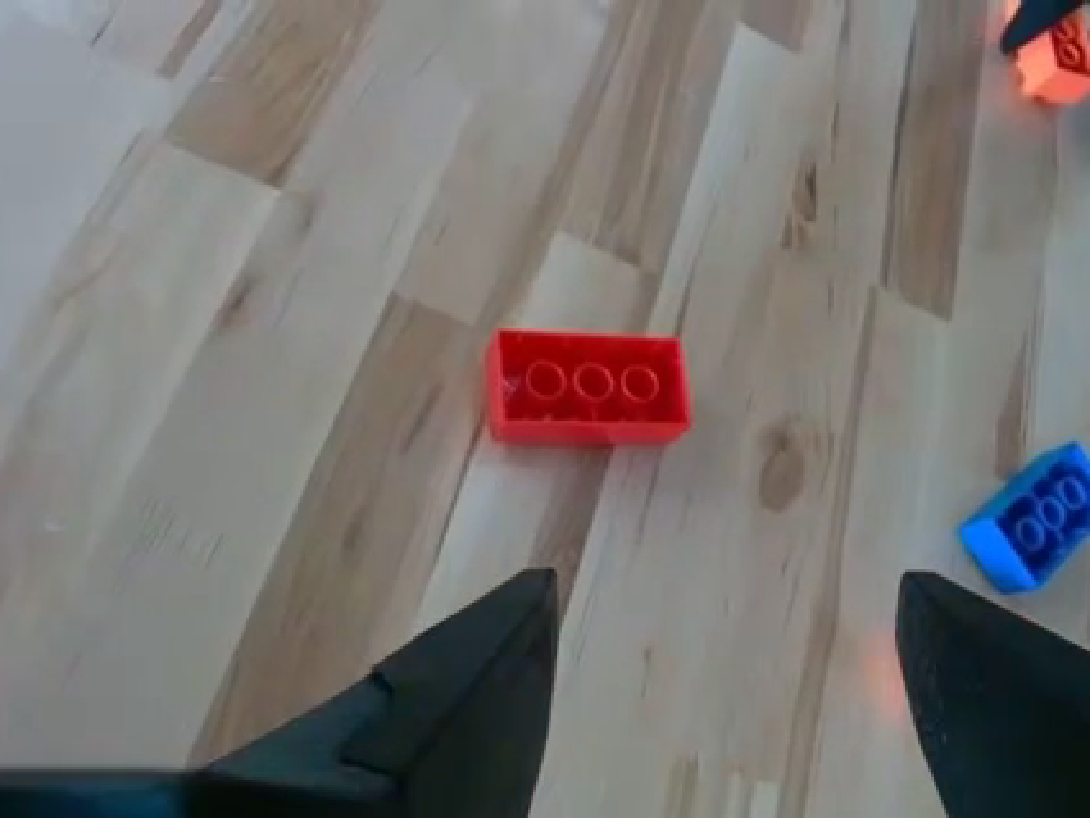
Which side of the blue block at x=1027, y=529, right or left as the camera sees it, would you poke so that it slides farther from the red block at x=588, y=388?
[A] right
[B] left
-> B
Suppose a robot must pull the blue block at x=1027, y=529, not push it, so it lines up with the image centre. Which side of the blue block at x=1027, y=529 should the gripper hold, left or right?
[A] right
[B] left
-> B
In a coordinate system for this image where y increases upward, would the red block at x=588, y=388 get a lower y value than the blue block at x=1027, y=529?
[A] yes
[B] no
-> B
